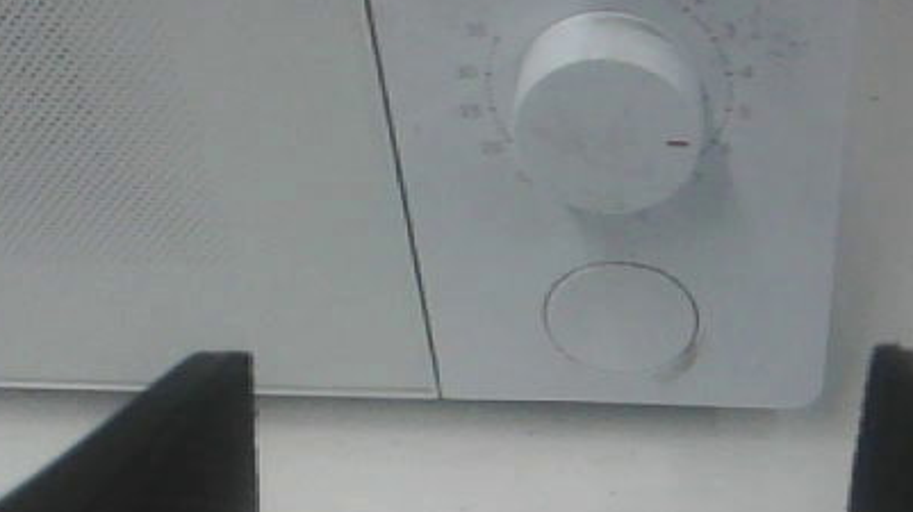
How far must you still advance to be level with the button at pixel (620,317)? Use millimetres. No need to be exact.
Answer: 133mm
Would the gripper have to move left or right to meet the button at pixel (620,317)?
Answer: right
